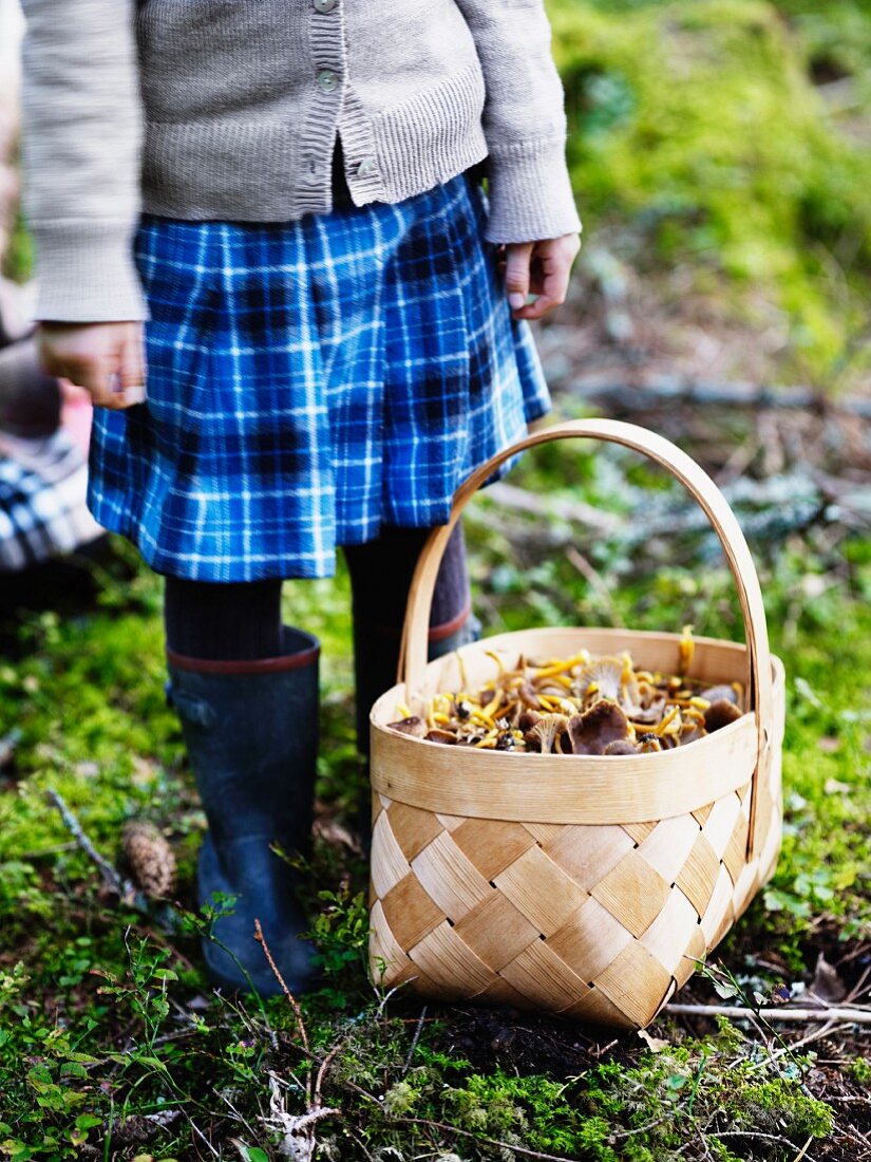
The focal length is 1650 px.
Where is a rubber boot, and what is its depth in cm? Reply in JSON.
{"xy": [254, 803], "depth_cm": 122.2}
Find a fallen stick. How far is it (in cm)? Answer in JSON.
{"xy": [93, 851], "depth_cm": 131.5}
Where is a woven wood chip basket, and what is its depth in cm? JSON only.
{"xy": [573, 824], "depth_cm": 104.1}
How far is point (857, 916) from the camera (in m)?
1.259
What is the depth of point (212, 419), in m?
1.081
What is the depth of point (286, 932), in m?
1.217
